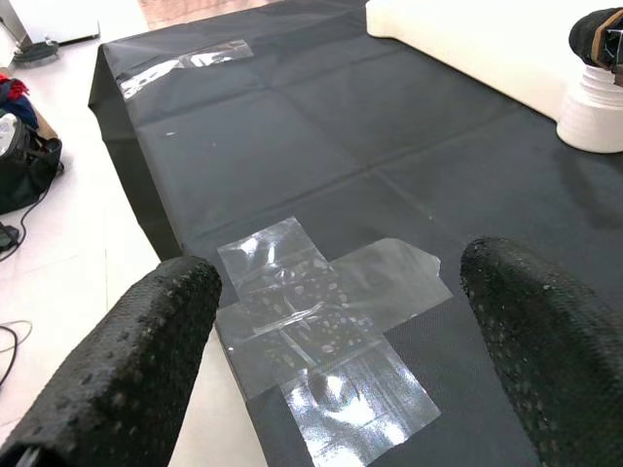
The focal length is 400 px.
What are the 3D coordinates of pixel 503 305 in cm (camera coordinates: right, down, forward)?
(3.8, 1.5, 8.1)

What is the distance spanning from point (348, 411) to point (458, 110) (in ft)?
0.957

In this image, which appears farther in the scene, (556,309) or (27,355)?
(27,355)

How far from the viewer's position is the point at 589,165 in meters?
0.294

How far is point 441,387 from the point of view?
7.47 inches

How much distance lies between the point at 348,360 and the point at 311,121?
0.242m

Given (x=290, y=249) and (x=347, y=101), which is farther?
(x=347, y=101)

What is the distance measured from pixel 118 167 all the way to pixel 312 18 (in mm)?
457

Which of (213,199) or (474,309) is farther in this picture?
(213,199)

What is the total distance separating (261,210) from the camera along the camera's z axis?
28.9 cm

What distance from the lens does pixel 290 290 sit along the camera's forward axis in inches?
9.46

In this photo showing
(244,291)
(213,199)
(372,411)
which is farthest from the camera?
(213,199)

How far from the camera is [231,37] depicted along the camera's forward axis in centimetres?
53.7

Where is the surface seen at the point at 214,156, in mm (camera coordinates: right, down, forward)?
(-89, -66, 346)

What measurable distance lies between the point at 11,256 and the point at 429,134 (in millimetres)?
1447

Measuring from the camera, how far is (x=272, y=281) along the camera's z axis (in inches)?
9.65

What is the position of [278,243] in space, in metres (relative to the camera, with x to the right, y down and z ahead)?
(-0.025, 0.008, 0.266)

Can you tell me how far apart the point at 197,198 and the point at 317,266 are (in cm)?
11.7

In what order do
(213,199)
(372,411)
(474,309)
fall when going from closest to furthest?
(474,309) < (372,411) < (213,199)

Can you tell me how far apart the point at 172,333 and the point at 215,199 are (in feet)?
0.787

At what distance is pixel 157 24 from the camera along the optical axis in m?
1.011

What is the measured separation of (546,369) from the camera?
6.8cm

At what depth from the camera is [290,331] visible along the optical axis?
22.1cm
